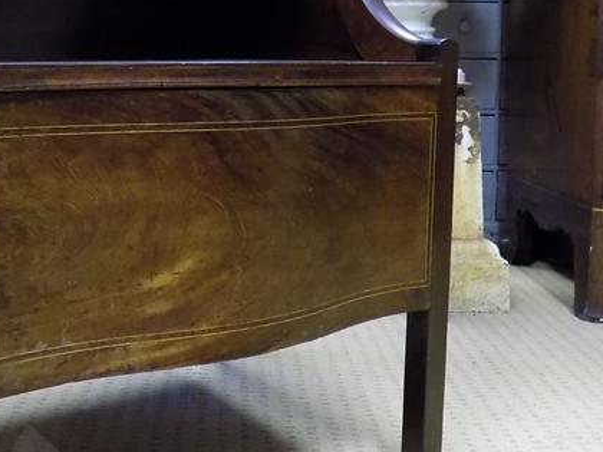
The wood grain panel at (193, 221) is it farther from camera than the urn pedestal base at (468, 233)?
no
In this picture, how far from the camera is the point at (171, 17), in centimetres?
roughly 159.0 centimetres
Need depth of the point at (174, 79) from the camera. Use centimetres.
roughly 109.9 centimetres
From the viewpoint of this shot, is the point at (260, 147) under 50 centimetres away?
no
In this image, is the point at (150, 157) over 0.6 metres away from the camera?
yes
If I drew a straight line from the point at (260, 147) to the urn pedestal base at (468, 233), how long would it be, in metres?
roughly 0.988 metres
